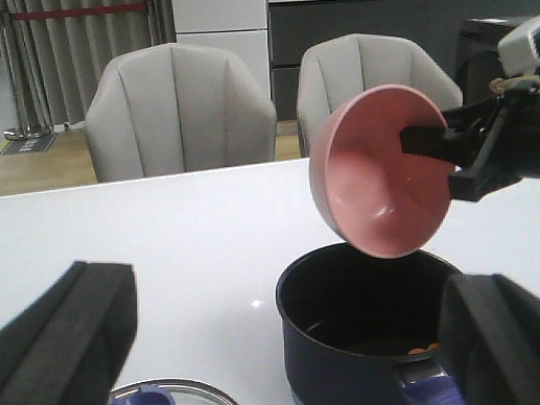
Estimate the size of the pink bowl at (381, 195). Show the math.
Physical span ≈ 12.6 cm
Edges: (366, 91), (397, 256)
Span in the image = √((397 − 366)² + (256 − 91)²) = 168 px
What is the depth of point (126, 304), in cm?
10.8
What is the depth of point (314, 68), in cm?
133.4
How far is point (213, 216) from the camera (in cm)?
76.9
